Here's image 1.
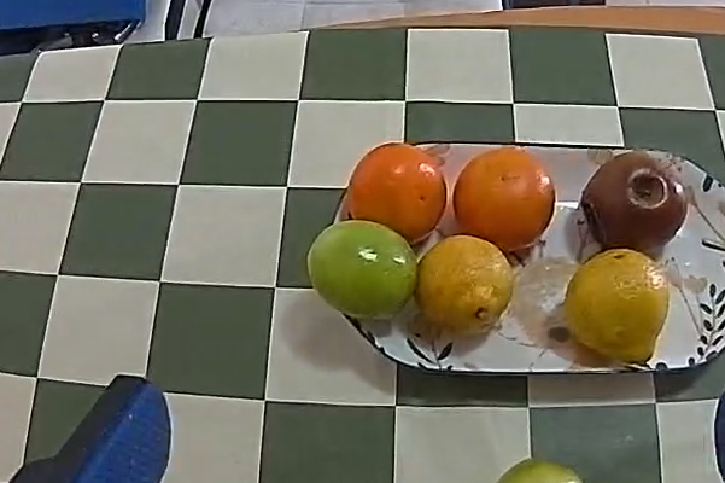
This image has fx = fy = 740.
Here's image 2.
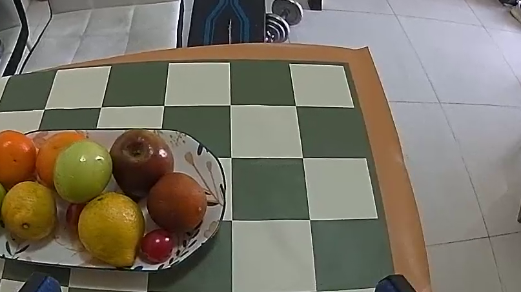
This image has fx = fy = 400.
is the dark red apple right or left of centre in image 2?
Left.

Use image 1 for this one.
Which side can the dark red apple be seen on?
Right.

